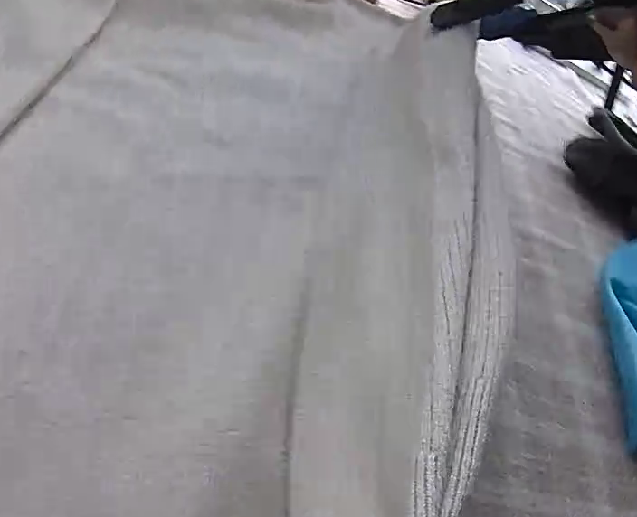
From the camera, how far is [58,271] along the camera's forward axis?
20.0 centimetres

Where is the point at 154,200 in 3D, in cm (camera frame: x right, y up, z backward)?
(-7.3, 2.8, -24.0)

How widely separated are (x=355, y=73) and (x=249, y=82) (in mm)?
94

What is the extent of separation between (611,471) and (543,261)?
13.7 centimetres

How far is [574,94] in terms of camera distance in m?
0.599

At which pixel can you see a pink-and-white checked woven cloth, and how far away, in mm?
(561,399), 242 mm

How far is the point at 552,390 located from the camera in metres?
0.244

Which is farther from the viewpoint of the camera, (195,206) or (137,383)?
(195,206)

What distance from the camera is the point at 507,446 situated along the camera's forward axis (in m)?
0.212

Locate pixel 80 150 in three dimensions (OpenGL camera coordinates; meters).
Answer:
(-0.115, 0.057, -0.251)

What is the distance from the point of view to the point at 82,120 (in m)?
0.267

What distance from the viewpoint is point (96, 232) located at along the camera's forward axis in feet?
0.717

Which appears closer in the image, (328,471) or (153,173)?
(328,471)

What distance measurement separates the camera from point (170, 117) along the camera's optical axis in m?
0.290

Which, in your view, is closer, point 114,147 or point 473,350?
point 473,350

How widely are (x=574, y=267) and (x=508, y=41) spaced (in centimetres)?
43.1

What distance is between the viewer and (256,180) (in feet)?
0.892

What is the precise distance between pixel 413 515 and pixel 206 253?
0.471 ft

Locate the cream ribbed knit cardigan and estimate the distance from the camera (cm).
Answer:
(145, 292), 20.6 cm
